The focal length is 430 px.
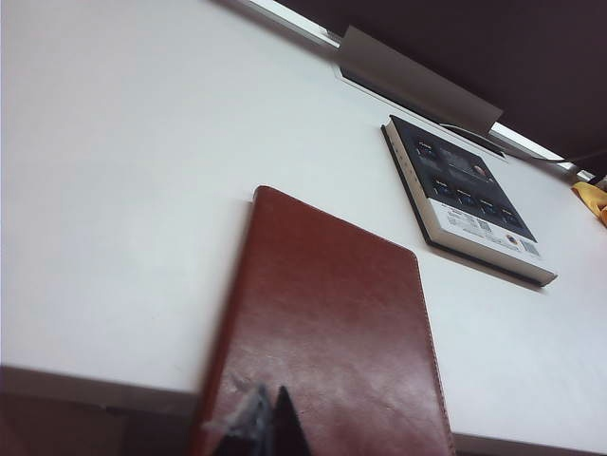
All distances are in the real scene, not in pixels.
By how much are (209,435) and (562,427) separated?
300mm

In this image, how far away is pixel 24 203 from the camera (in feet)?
0.814

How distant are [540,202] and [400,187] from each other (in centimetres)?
37.1

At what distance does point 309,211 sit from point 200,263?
10.3cm

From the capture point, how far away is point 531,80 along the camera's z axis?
0.861 metres

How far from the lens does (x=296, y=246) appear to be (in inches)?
12.05

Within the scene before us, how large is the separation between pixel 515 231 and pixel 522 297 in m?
0.097

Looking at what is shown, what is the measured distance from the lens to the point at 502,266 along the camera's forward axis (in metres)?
0.481

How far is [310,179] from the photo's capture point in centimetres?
42.6

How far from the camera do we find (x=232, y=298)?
25.1cm

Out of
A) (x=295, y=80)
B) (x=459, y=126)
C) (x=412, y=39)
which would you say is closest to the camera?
(x=295, y=80)

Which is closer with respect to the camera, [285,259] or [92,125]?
[285,259]

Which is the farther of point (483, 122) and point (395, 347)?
point (483, 122)

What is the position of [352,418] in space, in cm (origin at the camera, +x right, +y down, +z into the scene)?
(2.1, 9.9, 22.6)

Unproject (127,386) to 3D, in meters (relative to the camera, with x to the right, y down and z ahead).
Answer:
(-0.088, 0.075, 0.208)

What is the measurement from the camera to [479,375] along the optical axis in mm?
339

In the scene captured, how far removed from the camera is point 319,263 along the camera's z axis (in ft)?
0.996
